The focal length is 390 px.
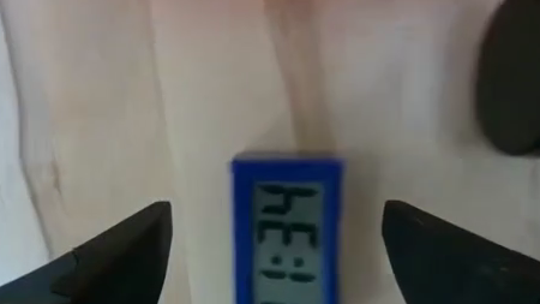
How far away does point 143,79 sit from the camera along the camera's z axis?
0.130 m

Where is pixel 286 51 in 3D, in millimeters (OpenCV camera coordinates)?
(5, -33, 127)

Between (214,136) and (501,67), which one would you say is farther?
(214,136)

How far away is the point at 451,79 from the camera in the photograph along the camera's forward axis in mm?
126

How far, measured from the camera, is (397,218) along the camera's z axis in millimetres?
100

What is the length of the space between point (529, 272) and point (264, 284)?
0.077 meters

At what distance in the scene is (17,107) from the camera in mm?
134

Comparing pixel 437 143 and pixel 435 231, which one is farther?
pixel 437 143

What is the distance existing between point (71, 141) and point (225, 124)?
2.21 inches

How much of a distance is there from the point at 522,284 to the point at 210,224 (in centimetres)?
9.5

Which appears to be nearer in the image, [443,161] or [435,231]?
[435,231]

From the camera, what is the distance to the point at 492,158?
0.129 meters

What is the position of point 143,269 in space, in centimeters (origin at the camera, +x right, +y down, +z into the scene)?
(-2.7, 2.5, 8.2)

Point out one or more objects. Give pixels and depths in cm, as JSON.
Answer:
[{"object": "small blue digital clock", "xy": [288, 251], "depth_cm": 12.5}]

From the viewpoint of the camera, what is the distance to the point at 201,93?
0.130 meters

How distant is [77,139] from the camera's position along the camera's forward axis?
5.29 inches

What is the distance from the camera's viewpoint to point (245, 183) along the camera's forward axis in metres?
0.121

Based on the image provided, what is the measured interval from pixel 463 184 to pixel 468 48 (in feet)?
0.142
